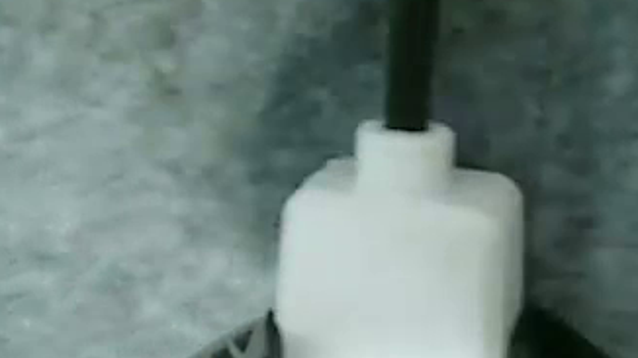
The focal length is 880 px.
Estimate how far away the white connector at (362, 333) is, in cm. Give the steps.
Real size ≈ 3.1 cm
Edges: (278, 327), (506, 345)
Size in pixels = sqrt((506 - 278)^2 + (345 - 327)^2) = 229 px
Distance from the camera = focal length * real size / size in pixels = 880 * 3.1 / 229 = 11.9 cm
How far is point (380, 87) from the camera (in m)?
0.13
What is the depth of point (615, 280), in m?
0.13
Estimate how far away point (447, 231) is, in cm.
11.1
